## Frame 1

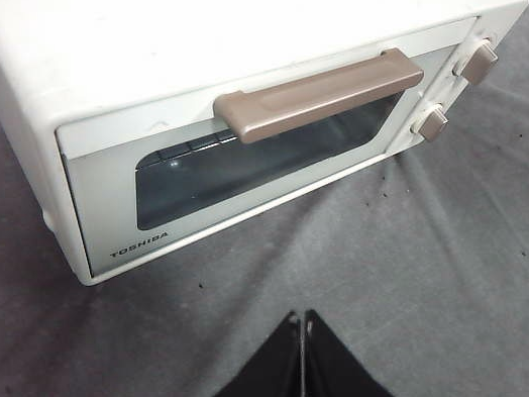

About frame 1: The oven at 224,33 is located 16.5 cm from the end effector's fingertips.
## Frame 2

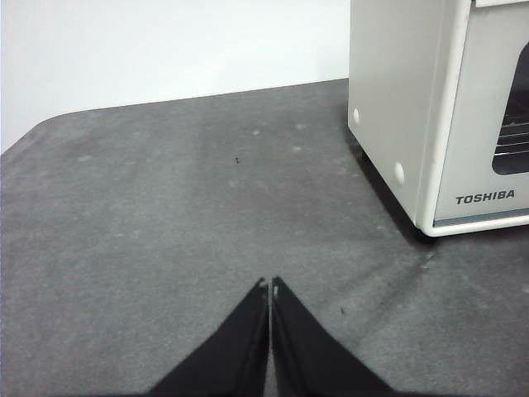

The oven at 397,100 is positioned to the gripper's right.
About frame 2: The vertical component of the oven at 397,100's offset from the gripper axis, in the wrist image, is 4.2 cm up.
